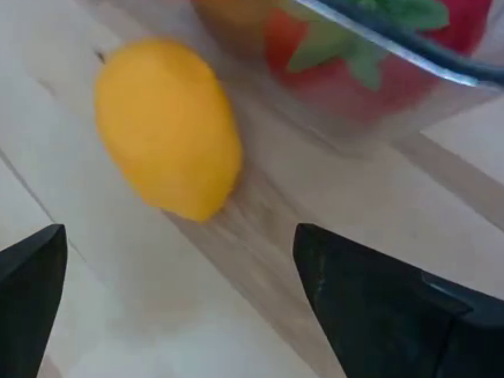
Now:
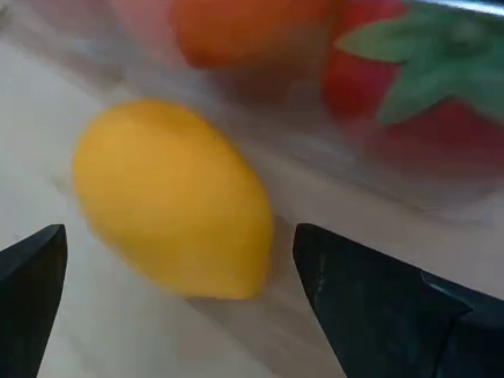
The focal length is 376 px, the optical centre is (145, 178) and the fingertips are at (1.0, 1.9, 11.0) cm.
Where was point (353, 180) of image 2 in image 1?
[290, 121]
